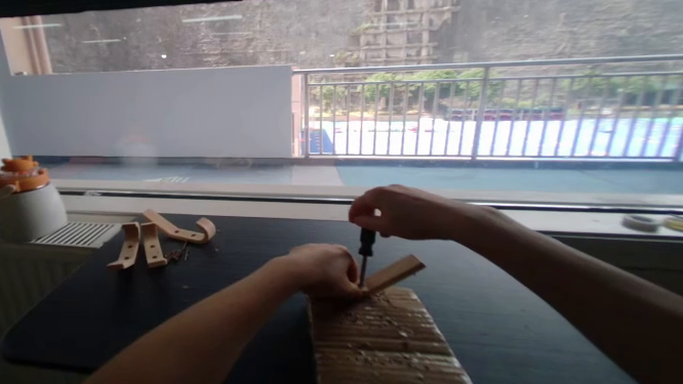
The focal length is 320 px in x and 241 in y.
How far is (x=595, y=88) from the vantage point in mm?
3541

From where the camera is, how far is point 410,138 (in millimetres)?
3341

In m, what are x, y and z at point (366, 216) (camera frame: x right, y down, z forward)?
(0.022, 0.032, 0.385)

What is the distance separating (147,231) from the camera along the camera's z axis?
0.551 metres

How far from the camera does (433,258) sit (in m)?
0.599

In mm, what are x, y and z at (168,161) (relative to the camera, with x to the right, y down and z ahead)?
(-583, -120, 999)

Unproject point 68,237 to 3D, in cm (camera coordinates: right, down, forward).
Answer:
(-52.5, 13.4, 54.8)

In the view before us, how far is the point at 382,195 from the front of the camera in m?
0.359

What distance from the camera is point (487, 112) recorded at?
3.302 meters

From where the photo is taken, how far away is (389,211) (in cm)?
35.1

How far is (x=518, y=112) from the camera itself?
3413 mm

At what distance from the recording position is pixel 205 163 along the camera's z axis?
977mm
